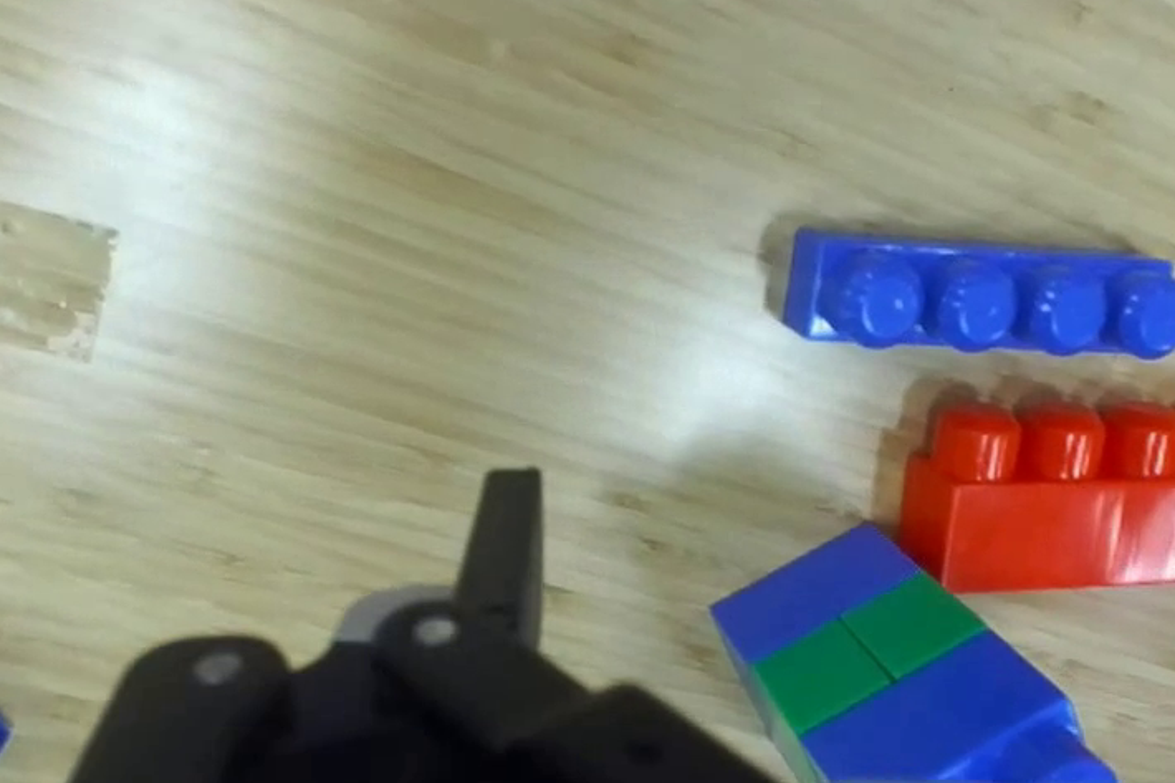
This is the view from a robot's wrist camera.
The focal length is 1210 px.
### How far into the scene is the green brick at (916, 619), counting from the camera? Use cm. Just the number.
36.0

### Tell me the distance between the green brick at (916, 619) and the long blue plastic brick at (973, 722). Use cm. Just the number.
4.8

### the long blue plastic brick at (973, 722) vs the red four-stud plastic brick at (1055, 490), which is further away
red four-stud plastic brick

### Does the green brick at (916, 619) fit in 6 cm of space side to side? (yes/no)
Yes.

